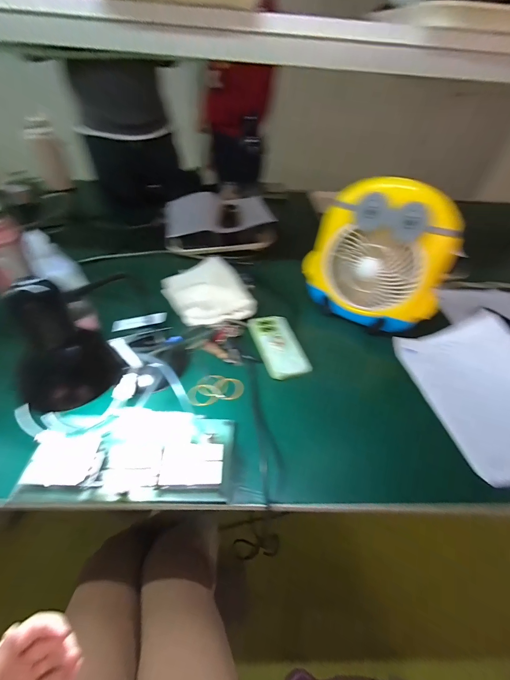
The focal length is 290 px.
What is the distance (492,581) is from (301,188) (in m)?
1.196

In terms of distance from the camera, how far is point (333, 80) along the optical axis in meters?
0.840

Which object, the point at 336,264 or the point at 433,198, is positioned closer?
the point at 433,198

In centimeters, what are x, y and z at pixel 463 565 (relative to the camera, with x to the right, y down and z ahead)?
(44.8, 48.8, 63.0)

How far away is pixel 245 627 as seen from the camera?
83.5 centimetres

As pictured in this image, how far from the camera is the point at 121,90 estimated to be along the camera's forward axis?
118.5 centimetres

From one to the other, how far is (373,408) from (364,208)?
413 mm

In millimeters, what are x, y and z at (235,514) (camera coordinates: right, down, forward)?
(-65, 583, 967)

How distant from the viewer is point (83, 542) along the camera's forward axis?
0.770 metres

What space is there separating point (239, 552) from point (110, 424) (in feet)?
1.424

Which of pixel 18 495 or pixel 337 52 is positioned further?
pixel 337 52

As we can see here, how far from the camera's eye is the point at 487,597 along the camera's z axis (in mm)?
582

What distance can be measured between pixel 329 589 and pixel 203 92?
179.5cm

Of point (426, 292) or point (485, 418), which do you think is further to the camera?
point (426, 292)

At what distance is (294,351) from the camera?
568 millimetres

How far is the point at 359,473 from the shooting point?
2.078ft

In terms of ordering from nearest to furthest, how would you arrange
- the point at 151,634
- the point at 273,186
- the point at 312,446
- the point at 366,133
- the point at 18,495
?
1. the point at 18,495
2. the point at 151,634
3. the point at 312,446
4. the point at 366,133
5. the point at 273,186

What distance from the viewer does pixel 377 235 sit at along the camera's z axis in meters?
0.538

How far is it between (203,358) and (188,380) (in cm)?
5.6

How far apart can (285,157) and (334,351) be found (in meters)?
0.766

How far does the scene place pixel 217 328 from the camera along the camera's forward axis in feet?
2.002

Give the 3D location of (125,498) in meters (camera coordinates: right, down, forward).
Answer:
(-0.168, 0.205, 0.374)

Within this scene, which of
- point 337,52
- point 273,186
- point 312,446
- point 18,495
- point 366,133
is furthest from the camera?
point 273,186
